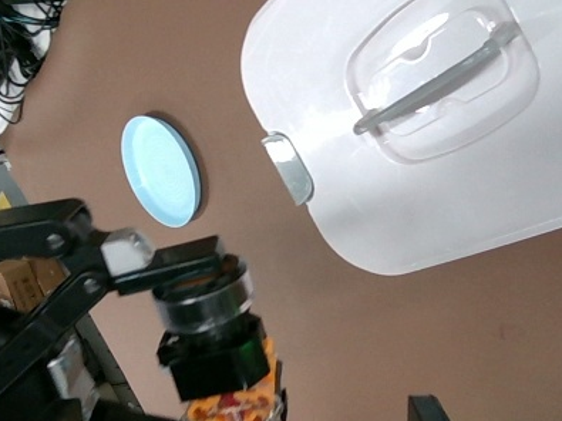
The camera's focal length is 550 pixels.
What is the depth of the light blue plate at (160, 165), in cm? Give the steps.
Physical span ≈ 18.0 cm
Edge pixels: (143, 116), (180, 225)
Span in the image = sqrt((180 - 143)^2 + (225 - 116)^2) = 115 px
Distance from the camera = focal length * physical span / span in the image = 550 * 18.0 / 115 = 86.1 cm
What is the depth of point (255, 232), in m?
0.784
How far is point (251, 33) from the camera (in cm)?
43.9
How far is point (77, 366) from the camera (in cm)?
28.6
